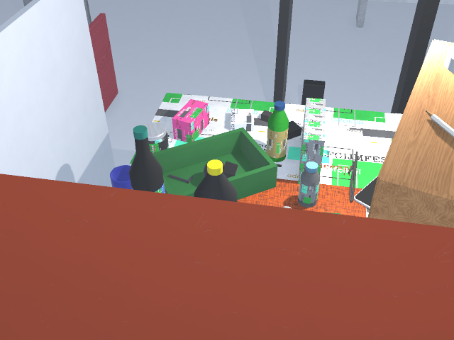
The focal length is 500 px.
**The spot at (124, 173) or the box near (191, 120), farther from camera?**
The box near (191, 120)

**How far is the bottle near (309, 185) from where the picture was taken? Write numbers in words.**
One hundred twenty-seven centimetres

**From the viewpoint of this shot, is the spot at (164, 117) under 210 centimetres away?**
Yes

**Tell me how far into the scene the spot at (144, 263) sits, measured from the camera. Write numbers in words.**
Sixty-one centimetres

**From the camera's point of view, which is nearer: the spot at (198, 160) or the spot at (377, 76)?**
The spot at (198, 160)

**What's the range from the camera to the spot at (132, 178)? Write numbers in words.**
One hundred thirteen centimetres

**Need depth of the spot at (228, 156) from the camera. Write numbers in words.**
One hundred forty-eight centimetres

